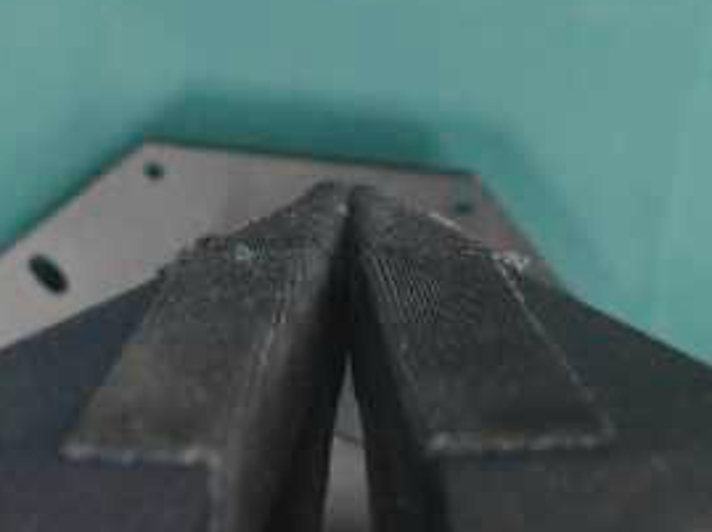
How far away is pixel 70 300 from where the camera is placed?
0.45 metres

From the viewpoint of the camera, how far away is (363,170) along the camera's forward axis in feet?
1.47

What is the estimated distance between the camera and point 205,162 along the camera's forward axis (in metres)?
0.44

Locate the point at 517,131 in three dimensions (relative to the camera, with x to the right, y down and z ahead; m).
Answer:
(0.044, -0.036, 0.454)

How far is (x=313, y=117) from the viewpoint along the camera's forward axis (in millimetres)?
452

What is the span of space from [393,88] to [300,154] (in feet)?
0.10

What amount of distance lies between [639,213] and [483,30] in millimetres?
67

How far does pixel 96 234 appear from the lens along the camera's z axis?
17.61 inches

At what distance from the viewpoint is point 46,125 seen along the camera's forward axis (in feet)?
1.48

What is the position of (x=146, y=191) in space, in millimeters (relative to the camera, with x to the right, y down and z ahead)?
(-55, -20, 444)

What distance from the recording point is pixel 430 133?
0.45 metres

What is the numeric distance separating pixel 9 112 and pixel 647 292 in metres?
0.18

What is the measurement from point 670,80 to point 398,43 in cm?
7.4

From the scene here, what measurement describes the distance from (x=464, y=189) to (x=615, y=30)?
0.190ft

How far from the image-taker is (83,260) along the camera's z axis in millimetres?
449

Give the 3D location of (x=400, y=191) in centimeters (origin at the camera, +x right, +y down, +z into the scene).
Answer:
(1.2, -2.0, 44.6)

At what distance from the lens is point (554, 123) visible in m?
0.45
